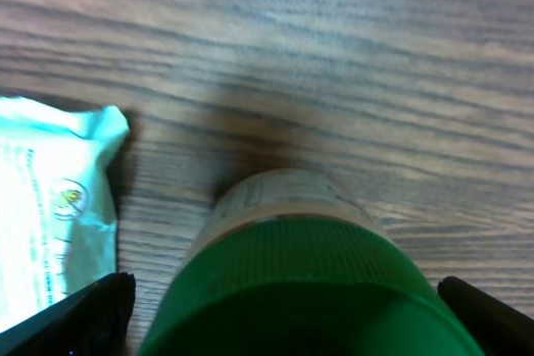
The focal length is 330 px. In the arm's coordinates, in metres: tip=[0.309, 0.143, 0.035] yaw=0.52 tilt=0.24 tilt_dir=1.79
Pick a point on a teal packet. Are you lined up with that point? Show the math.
Teal packet: at (40, 148)
Spot straight below the gripper: (278, 236)
Gap right in the image ≈ -0.072 m
Gap up in the image ≈ 0.040 m
Image right, in the arm's axes = (cos(yaw), sin(yaw)) = (cos(0.52), sin(0.52)) = (0.868, 0.497)
Image up, in the arm's axes = (-sin(yaw), cos(yaw)) = (-0.497, 0.868)
Move = gap right × image right + gap up × image up = -0.072 × (0.868, 0.497) + 0.040 × (-0.497, 0.868) = (-0.082, -0.001) m
Target = tip + move = (0.309, 0.143) + (-0.082, -0.001) = (0.227, 0.142) m
Distance to move = √((-0.082)² + (-0.001)²) = 0.082 m
Lined up (within 0.02 m)? 0.082 ≥ 0.02, so no
